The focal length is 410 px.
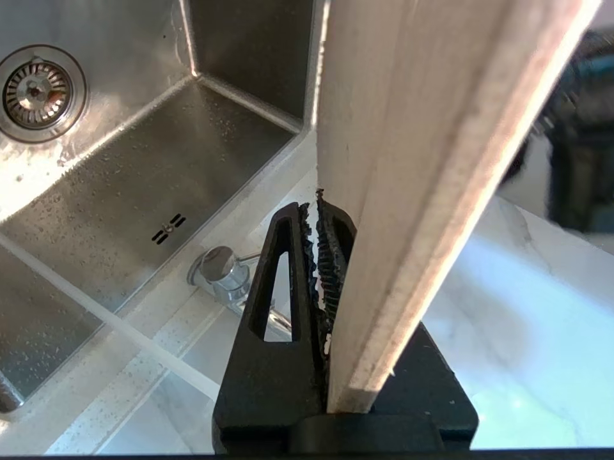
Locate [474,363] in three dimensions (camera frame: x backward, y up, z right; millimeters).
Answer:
(-561, -177, 220)

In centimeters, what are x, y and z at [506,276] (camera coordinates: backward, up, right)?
(-63.6, -6.9, 29.5)

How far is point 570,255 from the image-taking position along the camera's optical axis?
2.172 feet

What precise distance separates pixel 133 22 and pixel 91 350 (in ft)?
1.319

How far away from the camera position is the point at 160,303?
19.19 inches

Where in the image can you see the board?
[409,160]

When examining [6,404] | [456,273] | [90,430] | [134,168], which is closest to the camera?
[6,404]

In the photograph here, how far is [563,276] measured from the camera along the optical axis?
2.101ft

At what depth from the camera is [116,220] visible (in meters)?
0.501

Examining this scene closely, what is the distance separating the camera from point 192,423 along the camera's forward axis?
48.2 cm

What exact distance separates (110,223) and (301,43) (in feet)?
1.076

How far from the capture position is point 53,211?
49.3 cm

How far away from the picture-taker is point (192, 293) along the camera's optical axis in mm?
533

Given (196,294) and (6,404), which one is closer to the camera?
(6,404)

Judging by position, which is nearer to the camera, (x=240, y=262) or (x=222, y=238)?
(x=240, y=262)

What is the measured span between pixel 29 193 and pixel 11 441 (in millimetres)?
284

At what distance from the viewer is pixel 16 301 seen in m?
0.434

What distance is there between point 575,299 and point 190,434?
56.3 centimetres

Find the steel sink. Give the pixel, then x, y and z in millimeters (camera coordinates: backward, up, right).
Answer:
(121, 172), at (-536, 77, -252)
